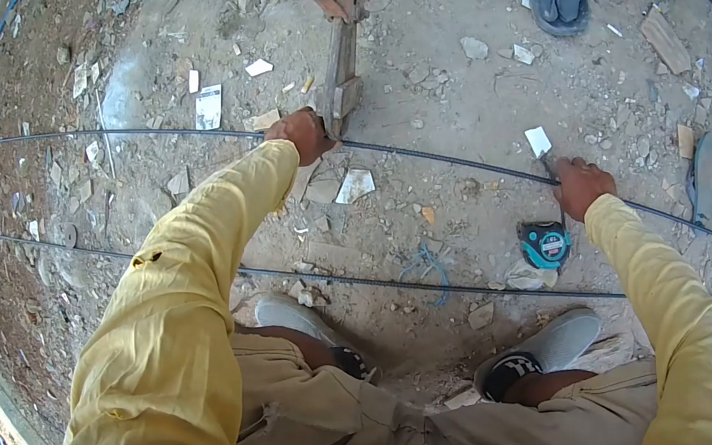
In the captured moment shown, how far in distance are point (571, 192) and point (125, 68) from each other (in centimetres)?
93.8

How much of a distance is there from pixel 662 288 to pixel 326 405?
343 millimetres

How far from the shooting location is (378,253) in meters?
0.581

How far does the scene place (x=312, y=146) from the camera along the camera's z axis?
45.9 cm

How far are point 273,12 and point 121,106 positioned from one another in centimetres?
41.7

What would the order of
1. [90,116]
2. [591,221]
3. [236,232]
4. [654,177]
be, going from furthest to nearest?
1. [90,116]
2. [654,177]
3. [591,221]
4. [236,232]

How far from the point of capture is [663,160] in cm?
45.6

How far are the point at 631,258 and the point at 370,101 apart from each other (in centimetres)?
45.7

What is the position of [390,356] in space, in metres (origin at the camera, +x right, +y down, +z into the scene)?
(0.064, 0.254, 0.607)

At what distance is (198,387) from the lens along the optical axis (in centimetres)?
15.0

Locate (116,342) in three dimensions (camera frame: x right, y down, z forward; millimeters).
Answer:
(-142, 69, 154)

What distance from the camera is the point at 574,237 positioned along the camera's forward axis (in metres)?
0.511

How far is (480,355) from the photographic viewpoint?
58.3cm

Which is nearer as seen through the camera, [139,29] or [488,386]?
[488,386]

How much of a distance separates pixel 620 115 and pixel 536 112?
186 millimetres

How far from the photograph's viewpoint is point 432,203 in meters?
0.557

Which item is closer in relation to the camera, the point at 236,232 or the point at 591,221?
the point at 236,232

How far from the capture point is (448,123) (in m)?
0.529

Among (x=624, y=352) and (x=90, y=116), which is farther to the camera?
(x=90, y=116)

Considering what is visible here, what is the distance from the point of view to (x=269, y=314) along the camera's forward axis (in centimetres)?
58.7

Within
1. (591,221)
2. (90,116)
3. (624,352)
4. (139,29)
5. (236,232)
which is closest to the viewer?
(236,232)

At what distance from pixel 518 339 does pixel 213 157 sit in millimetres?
686

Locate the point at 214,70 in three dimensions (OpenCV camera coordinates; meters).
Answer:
(-0.286, -0.305, 0.589)
